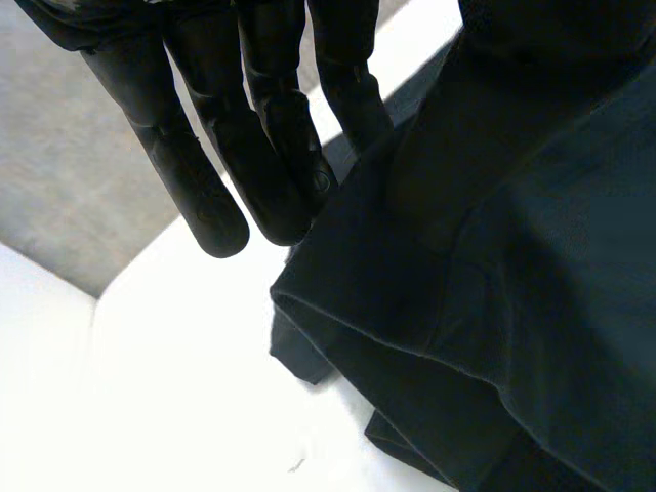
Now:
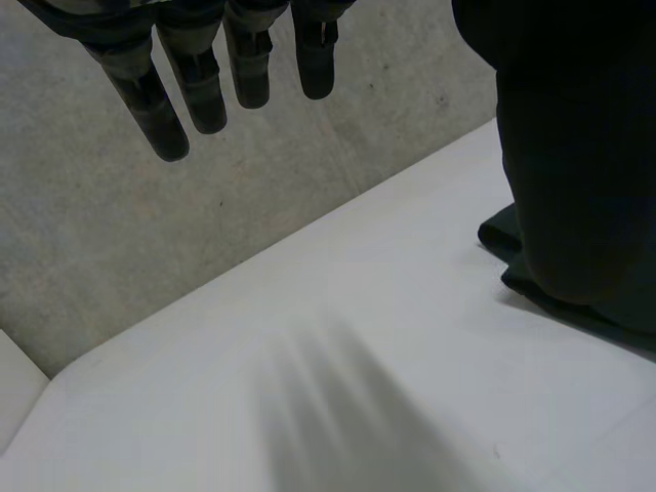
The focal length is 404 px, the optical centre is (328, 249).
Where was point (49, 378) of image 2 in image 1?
[97, 299]
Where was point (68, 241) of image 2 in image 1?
[70, 184]
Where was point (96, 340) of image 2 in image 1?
[124, 262]
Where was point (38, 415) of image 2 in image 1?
[101, 325]
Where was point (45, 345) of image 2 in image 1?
[84, 274]
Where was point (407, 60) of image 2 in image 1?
out of view
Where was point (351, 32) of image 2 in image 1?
out of view
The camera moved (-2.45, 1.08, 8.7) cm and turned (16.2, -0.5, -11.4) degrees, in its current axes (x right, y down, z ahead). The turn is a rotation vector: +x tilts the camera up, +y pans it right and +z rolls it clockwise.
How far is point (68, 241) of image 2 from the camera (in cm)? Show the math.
In image 1: (70, 184)
Lens distortion: small
Corrected for the turn = (70, 184) rotated by (-16.2, 0.5, 11.4) degrees = (87, 250)
Disparity in x = 87 - 68 = 19 px
Pixels from centre = 87 - 328 = -241 px
Depth = (focal length * move right - pixels from centre * move ahead) / disparity = (404 * (-2.45) - (-241) * 8.7) / 19 = (-989.8 - (-2096.7)) / 19 = 1106.9 / 19 = 58.3 cm
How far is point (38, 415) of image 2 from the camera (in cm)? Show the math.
In image 1: (101, 325)
Lens distortion: small
Corrected for the turn = (101, 325) rotated by (-16.2, 0.5, 11.4) degrees = (64, 400)
Disparity in x = 64 - 38 = 26 px
Pixels from centre = 64 - 328 = -264 px
Depth = (focal length * move right - pixels from centre * move ahead) / disparity = (404 * (-2.45) - (-264) * 8.7) / 26 = (-989.8 - (-2296.8)) / 26 = 1307 / 26 = 50.3 cm
